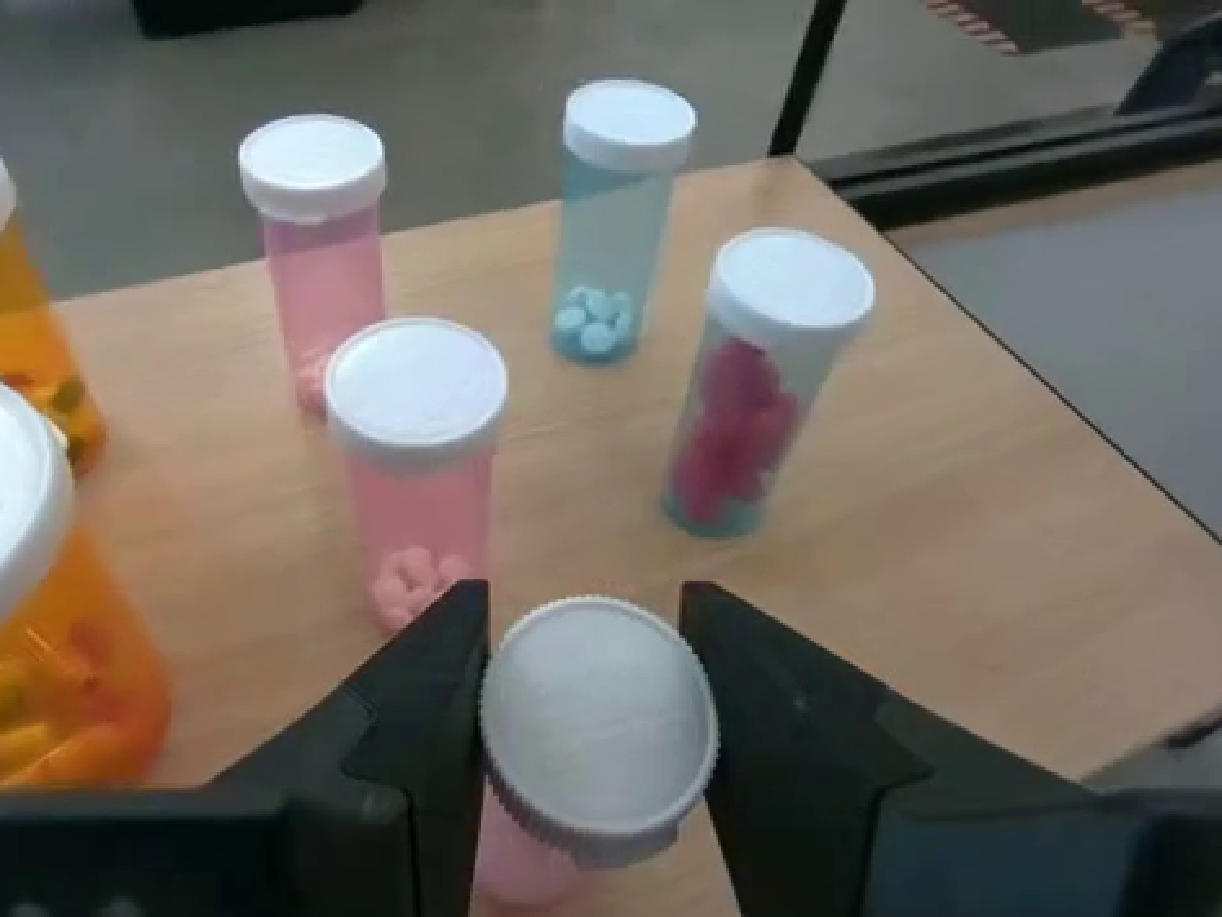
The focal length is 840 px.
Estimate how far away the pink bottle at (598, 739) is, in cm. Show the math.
Actual span ~ 2.8 cm
Edges: (597, 868), (601, 596)
Span in pixels = sqrt((601 - 597)**2 + (868 - 596)**2) = 272 px
Depth = focal length * actual span / span in pixels = 840 * 2.8 / 272 = 8.6 cm
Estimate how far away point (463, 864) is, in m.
0.088
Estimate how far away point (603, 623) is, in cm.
9.3
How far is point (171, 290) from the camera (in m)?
0.221
